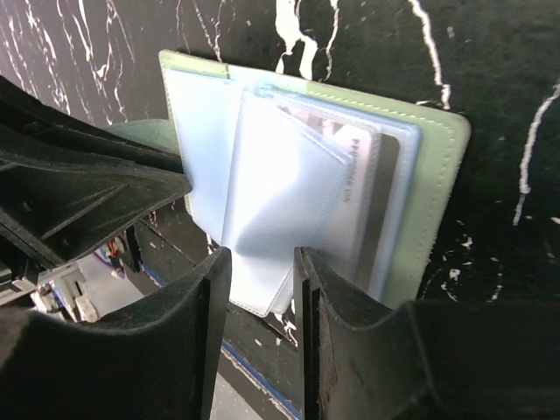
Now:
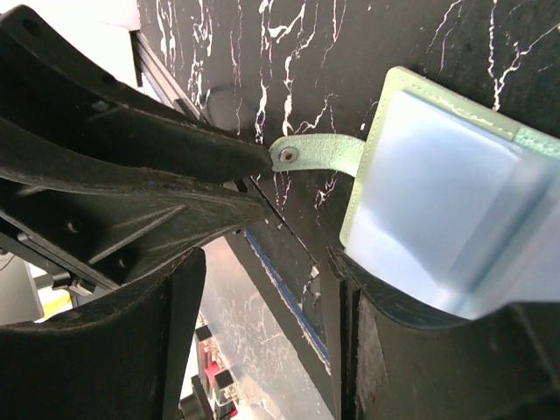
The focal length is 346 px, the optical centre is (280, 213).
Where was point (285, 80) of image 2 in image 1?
[119, 109]
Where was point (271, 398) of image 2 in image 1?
out of view
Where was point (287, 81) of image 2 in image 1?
[121, 109]
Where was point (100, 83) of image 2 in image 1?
moved
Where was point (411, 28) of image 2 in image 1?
[166, 32]
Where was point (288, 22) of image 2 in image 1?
[105, 60]
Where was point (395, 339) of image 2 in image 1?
on the gripper
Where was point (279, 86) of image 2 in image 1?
[118, 115]
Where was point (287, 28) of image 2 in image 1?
[106, 65]
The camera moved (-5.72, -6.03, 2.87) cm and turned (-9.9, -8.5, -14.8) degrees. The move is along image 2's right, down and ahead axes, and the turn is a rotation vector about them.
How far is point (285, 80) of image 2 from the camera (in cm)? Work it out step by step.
Same point in image 1: (119, 109)
Lens distortion: small
Corrected for the turn = (119, 109) rotated by (9.9, 8.5, 14.8) degrees = (207, 14)
Disparity in x = 207 − 285 = -78 px
Pixels from centre = 207 − 280 = -73 px
Depth = (focal length × move right − pixels from centre × move ahead) / disparity = (346 × (-5.72) − (-73) × 2.87) / (-78) = (-1979.12 − (-209.51)) / (-78) = -1769.61 / (-78) = 22.7 cm
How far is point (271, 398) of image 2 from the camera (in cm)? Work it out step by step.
Same point in image 1: out of view, so can't triangulate
Depth ≈ 46.6 cm
